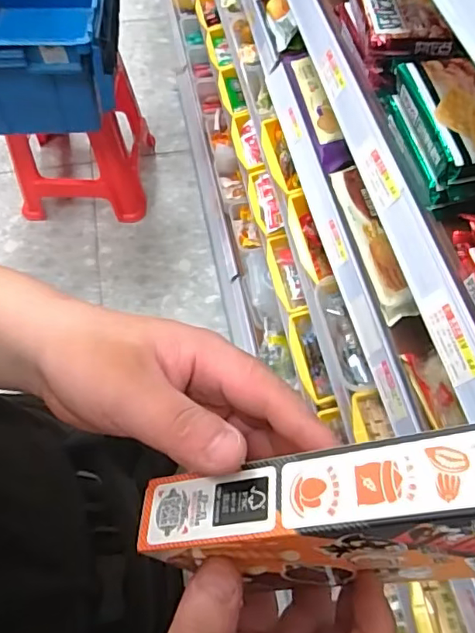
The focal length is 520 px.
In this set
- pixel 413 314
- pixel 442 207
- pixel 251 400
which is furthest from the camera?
pixel 413 314

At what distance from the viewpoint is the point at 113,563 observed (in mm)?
373

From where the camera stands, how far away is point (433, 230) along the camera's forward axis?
0.450 m

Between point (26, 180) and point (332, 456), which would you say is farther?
point (26, 180)

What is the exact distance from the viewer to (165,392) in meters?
0.234

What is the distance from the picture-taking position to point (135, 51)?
220.5cm

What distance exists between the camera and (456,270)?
0.436m

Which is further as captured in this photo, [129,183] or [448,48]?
[129,183]

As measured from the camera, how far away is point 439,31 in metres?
0.462

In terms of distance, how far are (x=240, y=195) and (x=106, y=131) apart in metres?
0.502

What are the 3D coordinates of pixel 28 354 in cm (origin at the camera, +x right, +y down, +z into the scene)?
(-10.5, 1.7, 27.2)

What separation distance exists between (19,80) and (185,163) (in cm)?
81.4

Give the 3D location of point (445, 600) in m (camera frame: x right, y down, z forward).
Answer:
(0.240, 0.318, 0.633)

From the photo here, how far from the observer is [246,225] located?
4.906 ft

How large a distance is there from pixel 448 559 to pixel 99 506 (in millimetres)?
255

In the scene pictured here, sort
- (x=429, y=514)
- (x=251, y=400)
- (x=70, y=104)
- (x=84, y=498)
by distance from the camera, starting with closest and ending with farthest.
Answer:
(x=429, y=514) < (x=251, y=400) < (x=84, y=498) < (x=70, y=104)

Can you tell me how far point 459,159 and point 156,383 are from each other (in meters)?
0.306

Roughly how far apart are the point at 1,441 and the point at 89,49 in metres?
0.958

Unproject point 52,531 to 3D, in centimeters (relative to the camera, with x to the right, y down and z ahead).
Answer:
(-10.5, 12.0, 32.2)

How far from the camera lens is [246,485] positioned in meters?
0.230

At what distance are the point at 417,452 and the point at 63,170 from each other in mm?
1923

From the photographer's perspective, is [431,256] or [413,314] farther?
[413,314]

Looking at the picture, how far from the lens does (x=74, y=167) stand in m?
1.880
